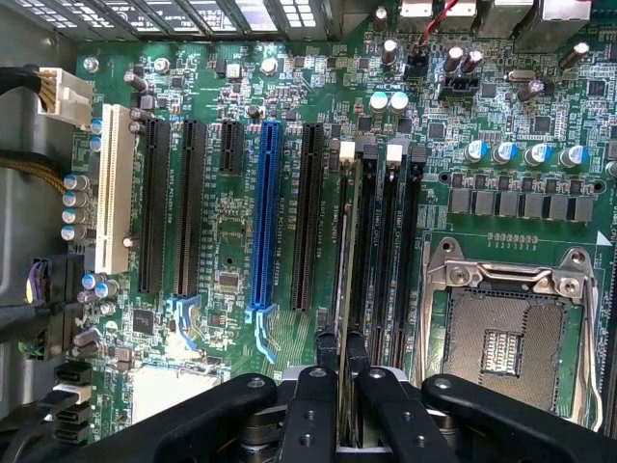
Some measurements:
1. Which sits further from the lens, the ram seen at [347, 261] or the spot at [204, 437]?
ram seen at [347, 261]
